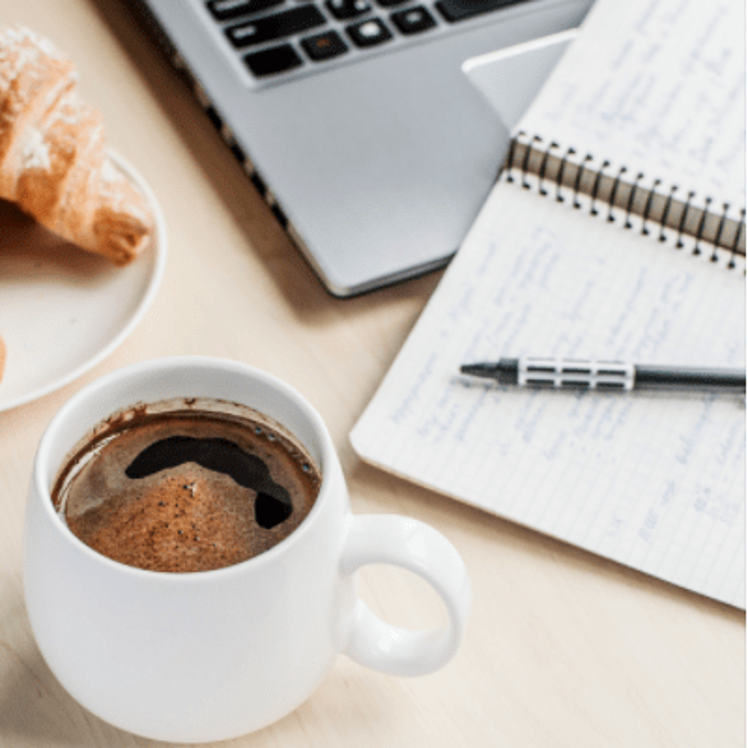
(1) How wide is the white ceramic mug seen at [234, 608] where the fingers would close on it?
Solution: approximately 4.3 in
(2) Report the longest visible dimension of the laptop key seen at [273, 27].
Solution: approximately 1.5 in
